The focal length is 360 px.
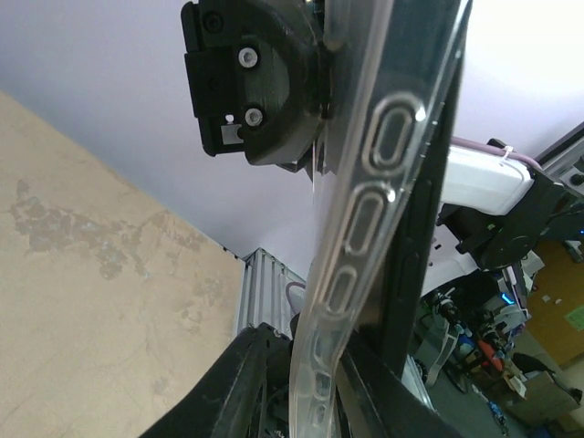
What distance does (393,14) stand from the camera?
0.145 feet

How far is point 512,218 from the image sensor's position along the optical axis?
376 mm

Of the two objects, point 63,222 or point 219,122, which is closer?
point 219,122

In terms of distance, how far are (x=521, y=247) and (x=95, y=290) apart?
50.1 cm

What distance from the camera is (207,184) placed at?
28.40 inches

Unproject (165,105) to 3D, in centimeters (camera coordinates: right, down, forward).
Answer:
(-23.0, -20.7, 64.0)

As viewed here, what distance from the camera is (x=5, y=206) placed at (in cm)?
41.5

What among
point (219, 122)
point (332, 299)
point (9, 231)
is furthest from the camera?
point (9, 231)

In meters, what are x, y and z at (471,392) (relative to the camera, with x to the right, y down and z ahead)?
(1.855, 1.799, 3.676)

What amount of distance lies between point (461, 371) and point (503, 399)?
421mm

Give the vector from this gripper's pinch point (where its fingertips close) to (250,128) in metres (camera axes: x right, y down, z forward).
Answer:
(-0.017, -0.068, 0.037)

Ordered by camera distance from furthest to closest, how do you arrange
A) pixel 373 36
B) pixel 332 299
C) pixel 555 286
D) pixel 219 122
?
1. pixel 555 286
2. pixel 219 122
3. pixel 332 299
4. pixel 373 36

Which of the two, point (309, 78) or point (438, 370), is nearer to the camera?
point (309, 78)

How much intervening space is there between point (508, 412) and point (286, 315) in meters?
3.77

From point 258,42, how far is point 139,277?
44.6cm

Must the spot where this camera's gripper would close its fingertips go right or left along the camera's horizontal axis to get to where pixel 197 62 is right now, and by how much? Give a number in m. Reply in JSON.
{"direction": "left", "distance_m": 0.040}

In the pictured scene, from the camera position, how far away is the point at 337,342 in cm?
7.6

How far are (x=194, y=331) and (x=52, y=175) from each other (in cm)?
30.1

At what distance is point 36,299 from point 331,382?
0.40m

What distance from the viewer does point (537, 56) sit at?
0.63 meters

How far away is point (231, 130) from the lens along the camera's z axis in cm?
16.0

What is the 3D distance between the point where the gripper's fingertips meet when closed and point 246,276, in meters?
0.62

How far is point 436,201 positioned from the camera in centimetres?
6.7

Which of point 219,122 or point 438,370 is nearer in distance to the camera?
point 219,122

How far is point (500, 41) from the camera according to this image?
0.61 m

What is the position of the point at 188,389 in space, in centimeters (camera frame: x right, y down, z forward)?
(-12.7, 20.4, 42.8)

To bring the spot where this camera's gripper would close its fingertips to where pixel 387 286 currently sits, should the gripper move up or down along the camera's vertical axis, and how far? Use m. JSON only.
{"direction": "up", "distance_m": 0.020}
